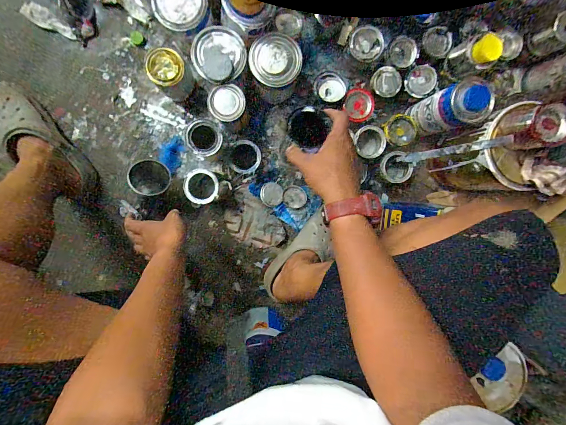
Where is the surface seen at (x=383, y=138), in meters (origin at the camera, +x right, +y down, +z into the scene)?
(0.234, -0.171, 0.675)

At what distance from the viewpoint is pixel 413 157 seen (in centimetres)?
66.6

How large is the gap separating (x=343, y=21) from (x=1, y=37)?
716 millimetres

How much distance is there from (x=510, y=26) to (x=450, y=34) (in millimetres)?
150

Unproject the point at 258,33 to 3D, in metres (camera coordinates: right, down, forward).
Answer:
(-0.050, -0.367, 0.594)

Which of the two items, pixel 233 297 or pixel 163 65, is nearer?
pixel 163 65

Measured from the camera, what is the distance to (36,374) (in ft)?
1.25

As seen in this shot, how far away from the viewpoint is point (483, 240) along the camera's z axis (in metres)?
0.32

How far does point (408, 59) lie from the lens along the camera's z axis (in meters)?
0.66

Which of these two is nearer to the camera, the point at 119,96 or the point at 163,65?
the point at 163,65

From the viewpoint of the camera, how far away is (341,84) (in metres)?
0.64

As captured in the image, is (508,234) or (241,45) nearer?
(508,234)

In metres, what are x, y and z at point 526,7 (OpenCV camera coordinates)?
(0.545, -0.457, 0.647)

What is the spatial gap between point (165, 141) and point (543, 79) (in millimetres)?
903

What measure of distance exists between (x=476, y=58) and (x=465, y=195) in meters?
0.30

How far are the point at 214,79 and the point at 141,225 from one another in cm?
32.2

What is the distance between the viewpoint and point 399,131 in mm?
665

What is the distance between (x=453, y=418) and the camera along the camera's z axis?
0.23 m

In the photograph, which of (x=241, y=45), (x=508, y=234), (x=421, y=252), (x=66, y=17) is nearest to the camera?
(x=508, y=234)

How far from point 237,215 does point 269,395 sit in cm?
46.7

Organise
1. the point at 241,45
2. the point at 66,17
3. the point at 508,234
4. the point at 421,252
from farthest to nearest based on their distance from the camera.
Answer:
the point at 66,17 > the point at 241,45 > the point at 421,252 > the point at 508,234

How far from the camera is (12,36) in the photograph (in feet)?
2.00

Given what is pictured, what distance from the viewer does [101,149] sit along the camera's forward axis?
0.70 meters
